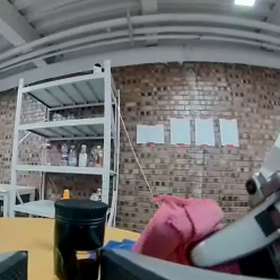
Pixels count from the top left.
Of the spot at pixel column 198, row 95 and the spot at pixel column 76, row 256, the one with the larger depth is the spot at pixel column 198, row 95.
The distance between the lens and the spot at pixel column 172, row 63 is 221 cm.
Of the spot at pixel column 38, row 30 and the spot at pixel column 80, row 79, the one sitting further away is the spot at pixel column 38, row 30.
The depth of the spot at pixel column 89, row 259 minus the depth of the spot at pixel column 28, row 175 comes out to -182 cm.
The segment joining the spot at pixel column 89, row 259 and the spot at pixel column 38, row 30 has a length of 286 cm.
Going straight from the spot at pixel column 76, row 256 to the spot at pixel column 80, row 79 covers 164 cm.
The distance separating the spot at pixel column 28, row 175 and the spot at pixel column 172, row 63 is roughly 236 cm.
